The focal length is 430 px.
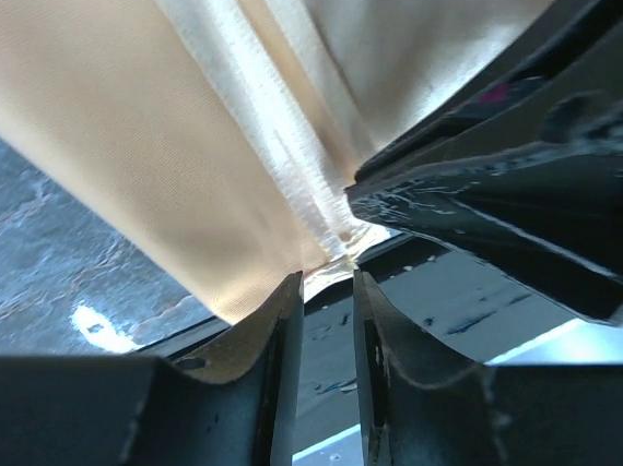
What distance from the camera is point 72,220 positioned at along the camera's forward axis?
0.14m

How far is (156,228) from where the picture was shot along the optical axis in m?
0.14

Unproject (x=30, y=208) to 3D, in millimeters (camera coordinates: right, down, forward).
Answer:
(-83, -7, 129)

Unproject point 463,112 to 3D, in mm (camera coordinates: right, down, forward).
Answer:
(37, -29, 103)

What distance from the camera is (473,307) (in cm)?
22.9

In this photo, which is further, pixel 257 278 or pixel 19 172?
pixel 257 278

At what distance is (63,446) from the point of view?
31 mm

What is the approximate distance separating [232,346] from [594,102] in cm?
7.5

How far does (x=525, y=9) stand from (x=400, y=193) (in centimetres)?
7.8

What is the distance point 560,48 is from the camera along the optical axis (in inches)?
3.22

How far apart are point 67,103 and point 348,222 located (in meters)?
0.09

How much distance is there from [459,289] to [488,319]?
0.04 meters

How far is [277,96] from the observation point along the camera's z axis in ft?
0.41

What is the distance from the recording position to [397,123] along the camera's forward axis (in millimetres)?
144

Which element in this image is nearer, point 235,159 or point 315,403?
point 235,159

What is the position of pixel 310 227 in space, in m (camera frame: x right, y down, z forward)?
(0.000, -0.002, 0.156)

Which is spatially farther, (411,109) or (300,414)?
(300,414)

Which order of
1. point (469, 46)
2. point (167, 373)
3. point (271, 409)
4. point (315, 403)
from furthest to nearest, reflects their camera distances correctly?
point (315, 403) → point (469, 46) → point (271, 409) → point (167, 373)

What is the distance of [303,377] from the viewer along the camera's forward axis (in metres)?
0.22

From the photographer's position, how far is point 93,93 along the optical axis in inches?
4.43

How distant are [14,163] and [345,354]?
6.37 inches

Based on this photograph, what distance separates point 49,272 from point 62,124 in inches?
2.14

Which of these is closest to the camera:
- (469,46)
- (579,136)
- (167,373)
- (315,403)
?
(167,373)
